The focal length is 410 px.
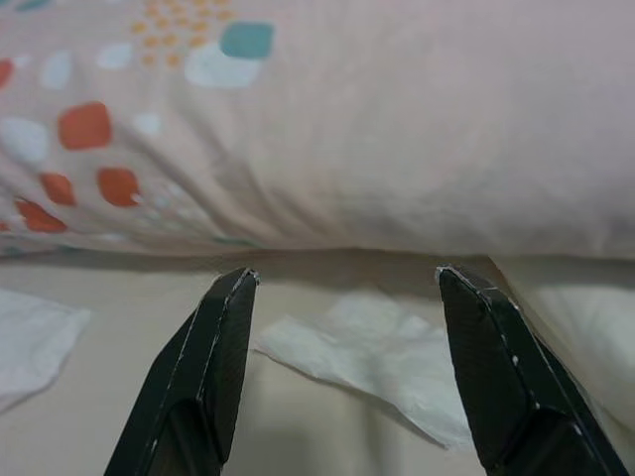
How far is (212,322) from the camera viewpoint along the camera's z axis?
0.263 ft

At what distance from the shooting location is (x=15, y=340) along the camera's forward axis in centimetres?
25.7

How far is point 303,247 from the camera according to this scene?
21.0 centimetres

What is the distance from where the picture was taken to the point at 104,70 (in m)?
0.202

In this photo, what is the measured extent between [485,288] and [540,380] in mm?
25

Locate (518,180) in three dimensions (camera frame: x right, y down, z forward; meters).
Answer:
(0.075, -0.023, 0.154)

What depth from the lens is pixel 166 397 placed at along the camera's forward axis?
6.7 centimetres

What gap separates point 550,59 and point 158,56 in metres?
0.174

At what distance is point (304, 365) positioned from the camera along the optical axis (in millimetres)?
211

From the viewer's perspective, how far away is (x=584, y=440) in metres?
0.061

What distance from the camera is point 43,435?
0.745 ft

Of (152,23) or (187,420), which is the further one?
(152,23)

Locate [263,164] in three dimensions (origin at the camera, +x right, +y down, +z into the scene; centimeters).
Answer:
(-2.6, -3.4, 17.8)

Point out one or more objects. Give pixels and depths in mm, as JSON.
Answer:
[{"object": "crumpled white tissue", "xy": [383, 358], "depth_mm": 207}]

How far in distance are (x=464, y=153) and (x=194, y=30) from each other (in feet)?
0.471

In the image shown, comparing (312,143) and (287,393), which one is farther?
(287,393)

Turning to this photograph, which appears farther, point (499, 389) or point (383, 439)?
point (383, 439)

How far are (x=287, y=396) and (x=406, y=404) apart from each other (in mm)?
66
